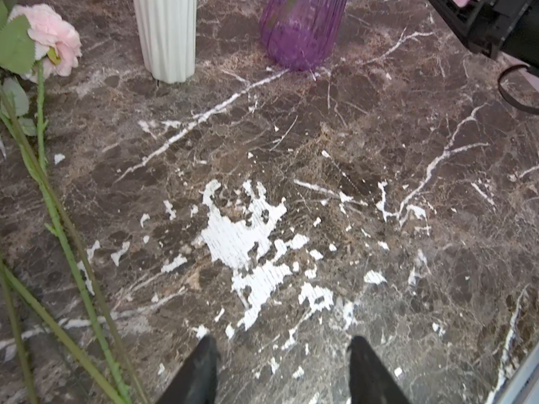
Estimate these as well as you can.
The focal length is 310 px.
(1) Nudging the pale pink bloom sideways with fingers on its left side in the camera's view: toward the gripper or away from the gripper?
Solution: Toward the gripper.
(2) If you push the pale pink bloom toward the centre of the photo, on which side of it are you, left or right?
Solution: Left.
